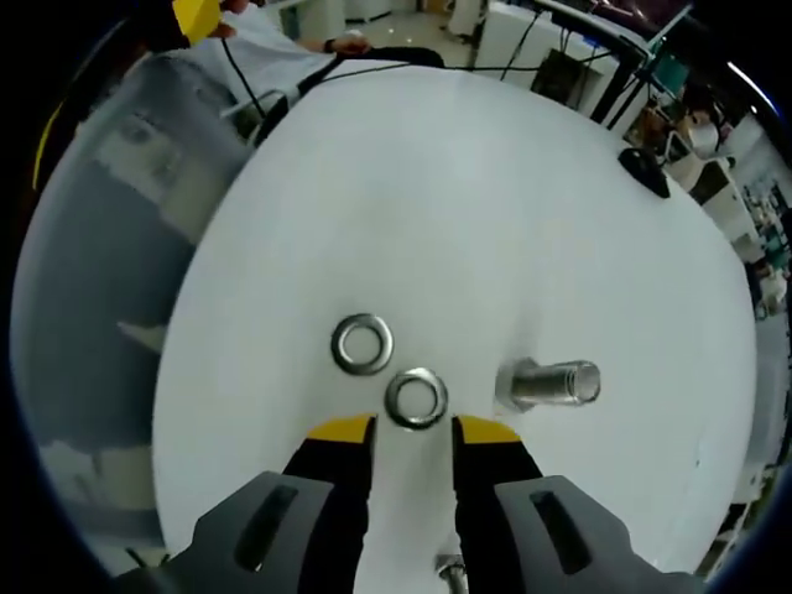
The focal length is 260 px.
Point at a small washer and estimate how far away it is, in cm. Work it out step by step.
Pixel: (425, 376)
Endpoints: (385, 399), (447, 399)
Size in pixels = 447 - 385 = 62 px
Real size ≈ 3.4 cm
Distance from the camera = focal length * real size / size in pixels = 260 * 3.4 / 62 = 14.3 cm
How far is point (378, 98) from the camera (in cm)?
22.0
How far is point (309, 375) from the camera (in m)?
0.14
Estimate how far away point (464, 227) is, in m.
0.17
